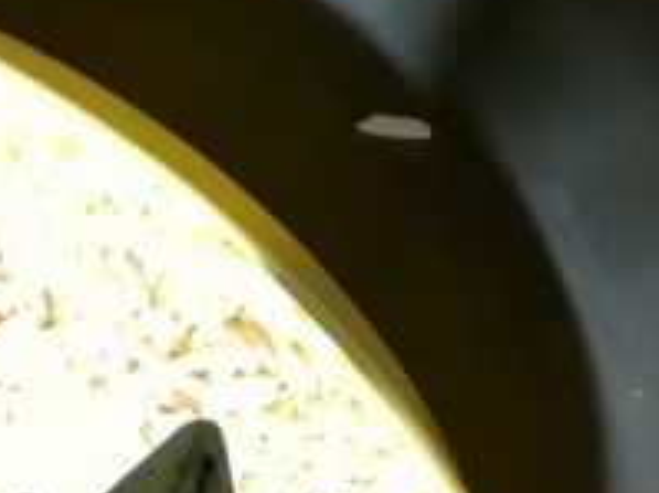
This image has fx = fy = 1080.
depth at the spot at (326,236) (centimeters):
12.2
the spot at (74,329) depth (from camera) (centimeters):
12.7
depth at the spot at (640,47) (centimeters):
10.4
